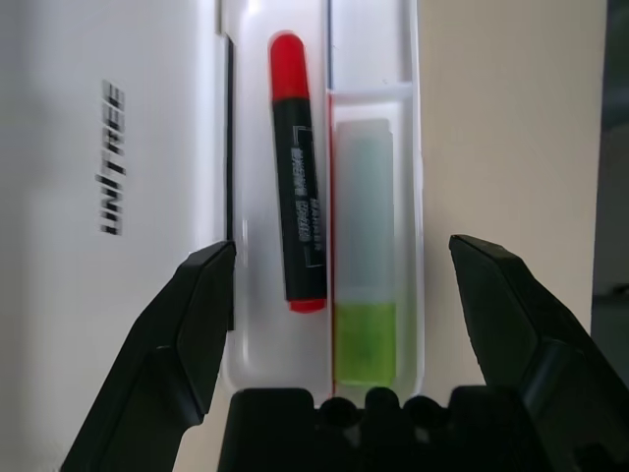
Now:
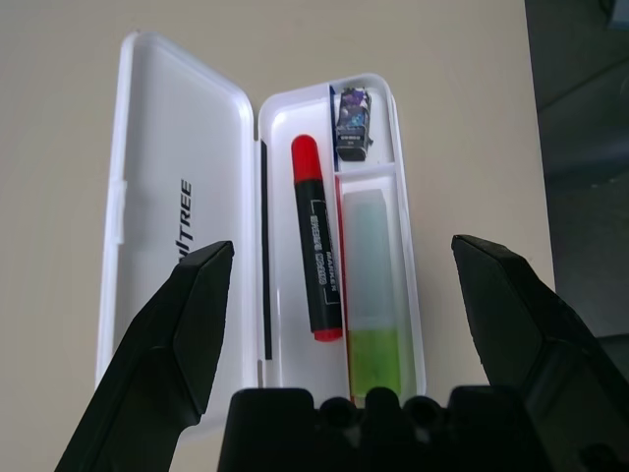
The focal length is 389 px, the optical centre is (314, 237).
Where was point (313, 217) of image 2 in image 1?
[294, 151]
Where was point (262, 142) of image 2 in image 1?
[228, 38]
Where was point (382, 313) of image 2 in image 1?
[380, 283]
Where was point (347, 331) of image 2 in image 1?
[333, 302]
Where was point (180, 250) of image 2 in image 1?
[104, 188]
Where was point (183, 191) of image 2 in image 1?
[108, 100]
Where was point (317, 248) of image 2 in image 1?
[300, 193]
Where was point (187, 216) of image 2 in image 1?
[116, 140]
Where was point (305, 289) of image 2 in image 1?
[280, 245]
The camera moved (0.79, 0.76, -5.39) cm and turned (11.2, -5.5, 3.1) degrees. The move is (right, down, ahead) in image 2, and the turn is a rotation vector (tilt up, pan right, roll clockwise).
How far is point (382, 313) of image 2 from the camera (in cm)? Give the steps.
Same point in image 1: (380, 283)
Lens distortion: small
With the camera's turn undone = (380, 283) rotated by (-11.2, 5.5, -3.1) degrees = (428, 360)
Shift in y = 360 - 313 = 47 px
Pixels from centre = 360 - 237 = 123 px
Depth = (focal length · move down - pixels from centre · move ahead) / shift = (389 · 0.76 - 123 · (-5.39)) / 47 = (295.64 - (-662.97)) / 47 = 958.61 / 47 = 20.4 cm
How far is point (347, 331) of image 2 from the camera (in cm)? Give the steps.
Same point in image 1: (333, 302)
Lens distortion: small
With the camera's turn undone = (333, 302) rotated by (-11.2, 5.5, -3.1) degrees = (379, 383)
Shift in y = 383 - 331 = 52 px
Pixels from centre = 383 - 237 = 146 px
Depth = (focal length · move down - pixels from centre · move ahead) / shift = (389 · 0.76 - 146 · (-5.39)) / 52 = (295.64 - (-786.94)) / 52 = 1082.58 / 52 = 20.8 cm
